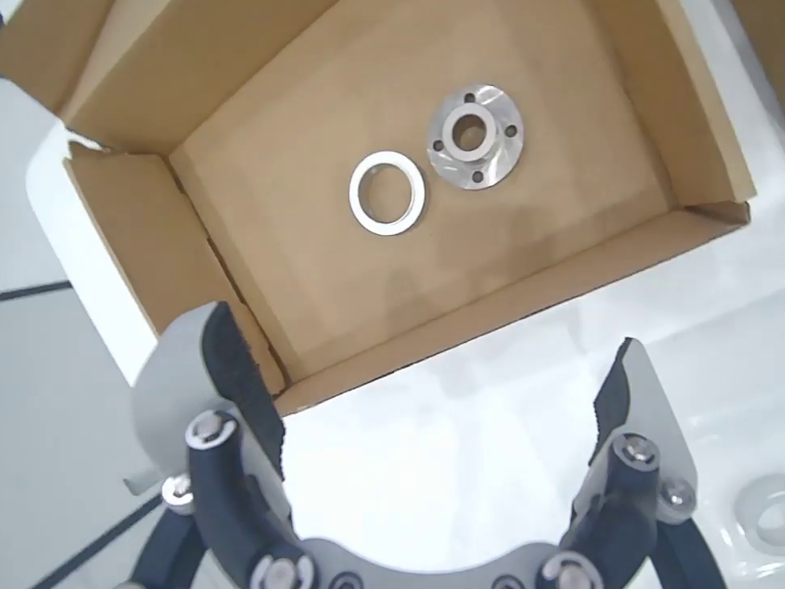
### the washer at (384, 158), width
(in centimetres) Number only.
4.8

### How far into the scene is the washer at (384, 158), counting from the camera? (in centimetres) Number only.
22.8

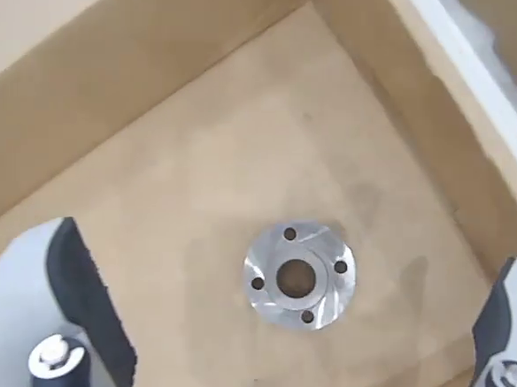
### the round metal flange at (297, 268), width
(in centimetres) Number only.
5.6

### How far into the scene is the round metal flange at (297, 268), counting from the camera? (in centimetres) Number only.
19.8

